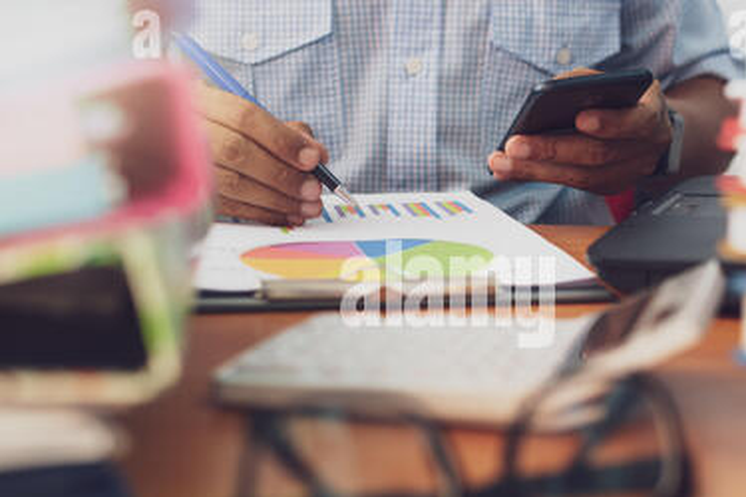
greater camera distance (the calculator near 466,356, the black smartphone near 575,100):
The black smartphone.
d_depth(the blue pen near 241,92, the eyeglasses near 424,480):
34 cm.
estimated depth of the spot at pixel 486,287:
57 cm.
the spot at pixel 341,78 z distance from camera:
96 cm.
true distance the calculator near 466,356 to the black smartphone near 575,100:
31 cm.
